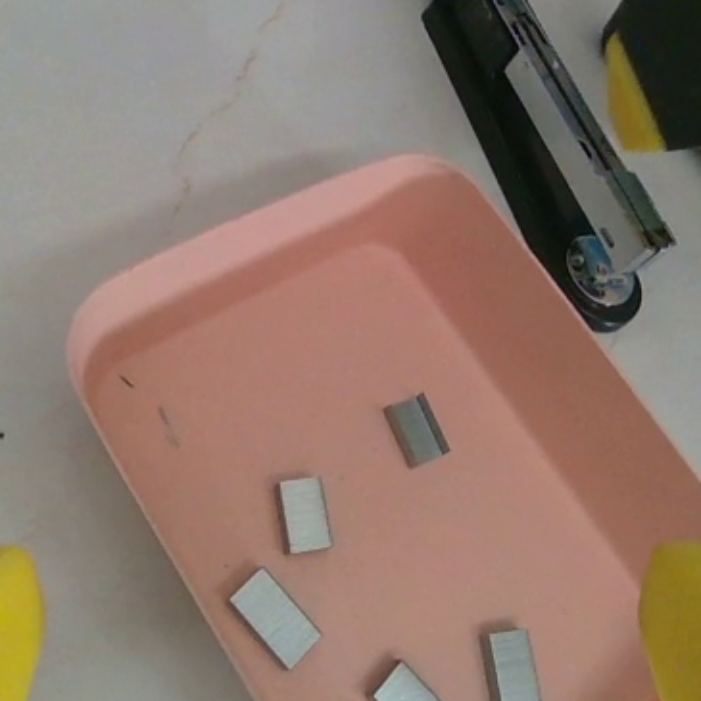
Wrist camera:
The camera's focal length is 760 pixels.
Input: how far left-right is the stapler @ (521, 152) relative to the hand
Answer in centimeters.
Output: right 7.0 cm
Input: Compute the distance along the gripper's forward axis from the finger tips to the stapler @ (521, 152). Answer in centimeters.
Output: 21.4 cm
